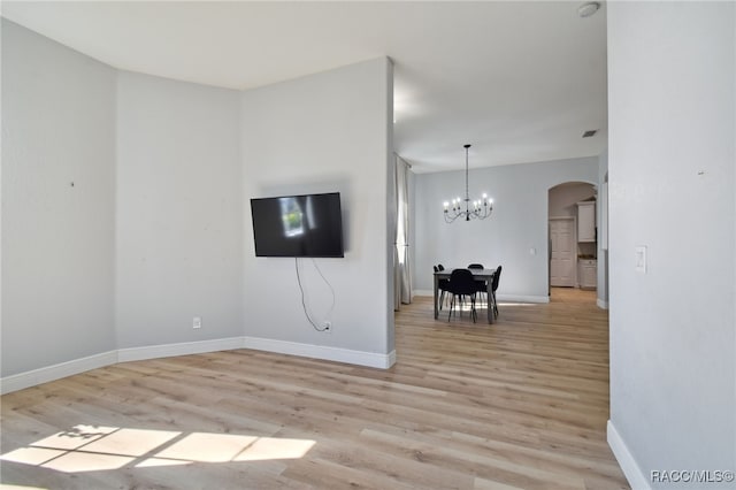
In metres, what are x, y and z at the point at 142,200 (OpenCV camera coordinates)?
(-2.56, -0.50, 3.51)

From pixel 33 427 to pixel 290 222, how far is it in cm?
247

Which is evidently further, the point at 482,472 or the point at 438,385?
the point at 438,385

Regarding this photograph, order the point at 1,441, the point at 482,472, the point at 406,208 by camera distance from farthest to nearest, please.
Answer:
the point at 406,208, the point at 1,441, the point at 482,472

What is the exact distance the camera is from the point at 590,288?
9.31 meters

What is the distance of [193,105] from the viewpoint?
3.74m

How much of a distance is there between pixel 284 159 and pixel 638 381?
11.9ft

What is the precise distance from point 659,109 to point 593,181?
22.2 ft

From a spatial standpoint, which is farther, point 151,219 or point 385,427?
point 151,219

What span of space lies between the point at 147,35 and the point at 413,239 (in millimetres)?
6513

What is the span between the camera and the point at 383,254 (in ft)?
10.6

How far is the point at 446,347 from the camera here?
3900 millimetres

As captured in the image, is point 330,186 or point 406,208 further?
point 406,208

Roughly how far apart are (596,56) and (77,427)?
5.55 m

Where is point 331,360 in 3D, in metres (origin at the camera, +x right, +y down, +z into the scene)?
(-0.40, 1.28, 3.43)

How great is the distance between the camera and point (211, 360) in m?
3.47

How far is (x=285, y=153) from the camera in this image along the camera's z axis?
12.1 feet

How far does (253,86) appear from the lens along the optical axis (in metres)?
3.85

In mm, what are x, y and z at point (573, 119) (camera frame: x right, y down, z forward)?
(3174, -1947, 4793)

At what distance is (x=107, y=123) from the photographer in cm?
340

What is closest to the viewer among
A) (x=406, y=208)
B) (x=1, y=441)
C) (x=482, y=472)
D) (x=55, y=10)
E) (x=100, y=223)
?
(x=482, y=472)

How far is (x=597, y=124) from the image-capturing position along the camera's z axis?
16.4ft

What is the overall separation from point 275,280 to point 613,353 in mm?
3229
